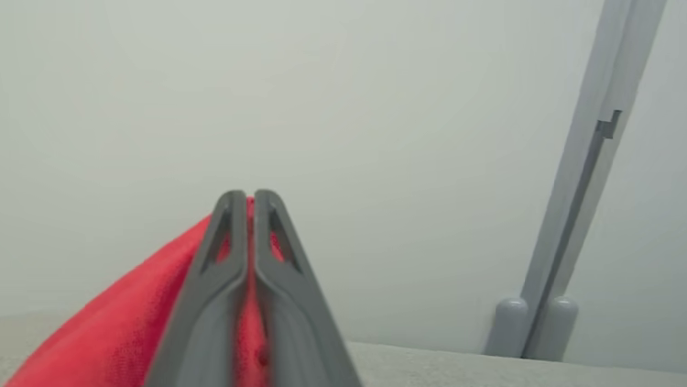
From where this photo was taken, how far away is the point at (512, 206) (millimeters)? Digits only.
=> 602
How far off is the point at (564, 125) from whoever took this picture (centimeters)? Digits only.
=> 56.6
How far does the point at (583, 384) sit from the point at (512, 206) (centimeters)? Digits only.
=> 26.8
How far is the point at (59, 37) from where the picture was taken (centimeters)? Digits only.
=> 50.2
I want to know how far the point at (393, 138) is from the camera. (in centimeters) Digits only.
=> 56.4
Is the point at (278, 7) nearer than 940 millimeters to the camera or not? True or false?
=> True
